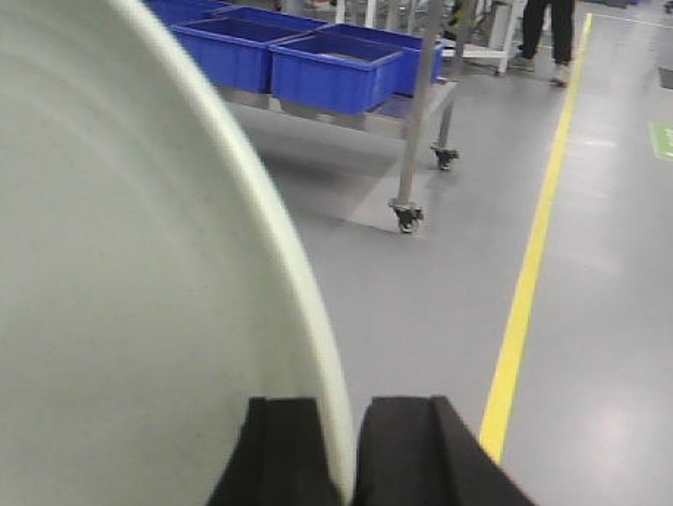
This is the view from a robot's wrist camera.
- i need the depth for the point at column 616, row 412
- 1.71 m.
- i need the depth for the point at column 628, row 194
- 2.94 m.
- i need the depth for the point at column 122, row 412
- 0.15 m.
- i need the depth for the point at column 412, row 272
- 2.24 m.
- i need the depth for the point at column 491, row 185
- 2.92 m.
